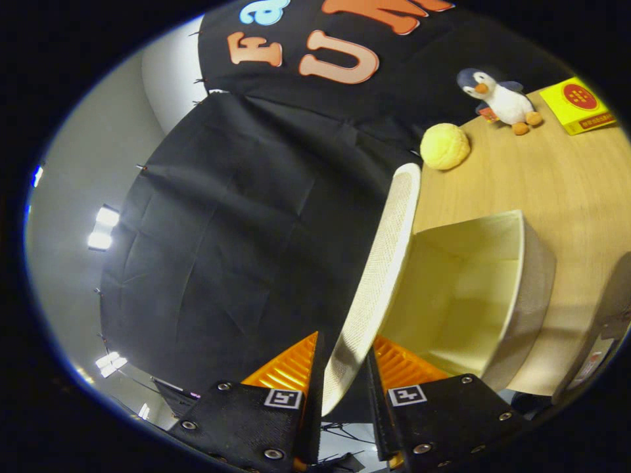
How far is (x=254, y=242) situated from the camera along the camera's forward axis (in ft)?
2.93

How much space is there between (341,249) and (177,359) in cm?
103.1

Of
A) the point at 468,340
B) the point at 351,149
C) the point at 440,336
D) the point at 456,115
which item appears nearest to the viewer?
the point at 468,340

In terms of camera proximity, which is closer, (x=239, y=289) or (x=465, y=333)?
(x=465, y=333)

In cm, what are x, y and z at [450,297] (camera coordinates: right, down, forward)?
(26.2, 13.8, 34.7)

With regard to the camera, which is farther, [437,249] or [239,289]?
[239,289]

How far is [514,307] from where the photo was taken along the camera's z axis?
0.397ft

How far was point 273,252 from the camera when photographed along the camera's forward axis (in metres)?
0.90

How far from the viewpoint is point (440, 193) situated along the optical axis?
57.3 cm

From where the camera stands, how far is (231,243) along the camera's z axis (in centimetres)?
87.2

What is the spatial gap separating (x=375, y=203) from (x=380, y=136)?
0.41 metres

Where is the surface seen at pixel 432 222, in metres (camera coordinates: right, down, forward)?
(0.348, -0.052, 0.577)

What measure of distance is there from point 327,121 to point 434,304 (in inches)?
41.20

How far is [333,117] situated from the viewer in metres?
0.96

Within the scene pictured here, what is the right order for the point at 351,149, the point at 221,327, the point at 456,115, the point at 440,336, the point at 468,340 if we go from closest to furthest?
the point at 468,340 → the point at 440,336 → the point at 456,115 → the point at 221,327 → the point at 351,149

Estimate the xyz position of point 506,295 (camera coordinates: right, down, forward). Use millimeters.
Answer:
(311, 109, 238)

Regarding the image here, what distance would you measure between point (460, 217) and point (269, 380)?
0.56 m

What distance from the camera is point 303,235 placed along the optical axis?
936 millimetres

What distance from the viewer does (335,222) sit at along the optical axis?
0.97 metres

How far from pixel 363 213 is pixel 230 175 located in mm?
667

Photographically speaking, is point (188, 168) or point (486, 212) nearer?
point (486, 212)

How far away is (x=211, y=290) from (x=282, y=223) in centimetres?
45.8

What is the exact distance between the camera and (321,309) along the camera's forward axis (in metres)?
0.89
